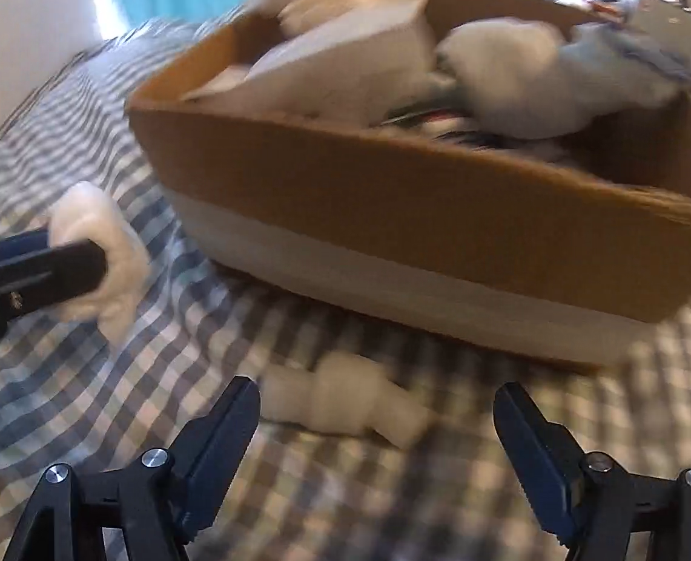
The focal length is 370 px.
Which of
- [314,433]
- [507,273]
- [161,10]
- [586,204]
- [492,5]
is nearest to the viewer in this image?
[586,204]

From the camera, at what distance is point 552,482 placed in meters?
0.064

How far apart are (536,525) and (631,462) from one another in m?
0.049

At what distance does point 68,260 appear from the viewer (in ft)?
0.326

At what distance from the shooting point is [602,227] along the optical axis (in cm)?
7.4

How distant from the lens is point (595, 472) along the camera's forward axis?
60 millimetres

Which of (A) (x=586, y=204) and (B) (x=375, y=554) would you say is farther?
(B) (x=375, y=554)

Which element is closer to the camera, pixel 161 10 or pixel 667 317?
pixel 667 317

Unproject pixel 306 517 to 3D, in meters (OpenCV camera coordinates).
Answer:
(-0.017, 0.089, 0.121)

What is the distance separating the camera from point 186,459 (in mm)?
73

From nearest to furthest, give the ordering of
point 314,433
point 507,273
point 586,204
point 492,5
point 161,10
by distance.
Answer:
point 586,204 < point 507,273 < point 314,433 < point 492,5 < point 161,10

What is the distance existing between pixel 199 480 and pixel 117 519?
0.024m

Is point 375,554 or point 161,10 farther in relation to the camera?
point 161,10

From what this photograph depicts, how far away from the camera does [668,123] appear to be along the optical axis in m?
0.110

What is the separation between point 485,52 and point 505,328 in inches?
4.69

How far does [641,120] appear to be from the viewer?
0.399ft

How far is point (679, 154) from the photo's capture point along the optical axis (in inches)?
3.95

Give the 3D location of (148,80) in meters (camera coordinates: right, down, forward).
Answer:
(-0.081, -0.080, 0.120)

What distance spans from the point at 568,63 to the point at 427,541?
20.2cm

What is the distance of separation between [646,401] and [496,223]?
12.5 cm

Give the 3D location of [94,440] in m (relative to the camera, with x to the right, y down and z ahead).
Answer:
(-0.120, 0.073, 0.134)

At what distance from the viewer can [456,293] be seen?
11.8cm

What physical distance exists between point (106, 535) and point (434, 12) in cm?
32.8
